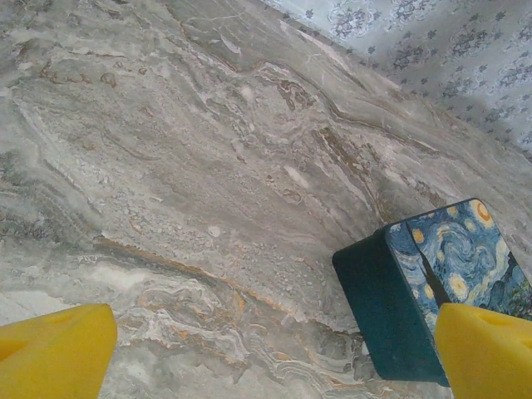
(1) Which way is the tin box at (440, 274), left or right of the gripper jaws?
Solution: right
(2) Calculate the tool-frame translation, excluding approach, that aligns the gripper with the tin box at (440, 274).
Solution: right 5.5 inches / down 4.0 inches
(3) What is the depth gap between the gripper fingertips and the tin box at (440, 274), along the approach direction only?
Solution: 6.0 inches
